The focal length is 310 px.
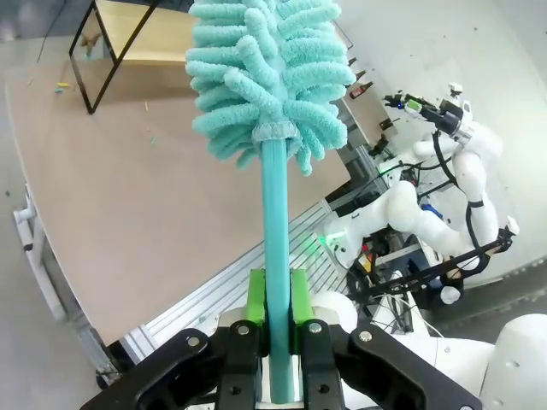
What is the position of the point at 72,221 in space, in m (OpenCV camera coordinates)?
(-0.352, 0.021, 0.463)

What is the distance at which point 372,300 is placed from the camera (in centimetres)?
124.3

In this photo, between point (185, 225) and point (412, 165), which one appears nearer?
point (185, 225)

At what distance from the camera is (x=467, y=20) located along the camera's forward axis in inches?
102.68

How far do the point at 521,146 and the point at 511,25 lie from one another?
1437 mm

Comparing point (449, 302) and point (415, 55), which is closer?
point (449, 302)

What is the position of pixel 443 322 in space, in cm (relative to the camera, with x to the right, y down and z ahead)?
(212.0, 141.3, 330.5)

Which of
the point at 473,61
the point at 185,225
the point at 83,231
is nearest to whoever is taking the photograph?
the point at 83,231

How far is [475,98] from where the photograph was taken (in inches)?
116.00

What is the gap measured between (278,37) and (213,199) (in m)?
0.631

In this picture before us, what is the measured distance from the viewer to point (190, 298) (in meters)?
0.731

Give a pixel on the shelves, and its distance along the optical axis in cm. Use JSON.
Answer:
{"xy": [146, 35], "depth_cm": 54.8}

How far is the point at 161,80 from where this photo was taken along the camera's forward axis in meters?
0.754

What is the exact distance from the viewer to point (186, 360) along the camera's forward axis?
0.090 metres

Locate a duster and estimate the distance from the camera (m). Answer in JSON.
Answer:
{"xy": [267, 77], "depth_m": 0.113}

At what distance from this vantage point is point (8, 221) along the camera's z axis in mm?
1015

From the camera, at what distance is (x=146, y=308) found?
19.89 inches

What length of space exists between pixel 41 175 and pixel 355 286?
1218 mm

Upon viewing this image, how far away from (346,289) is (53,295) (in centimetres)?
126.7
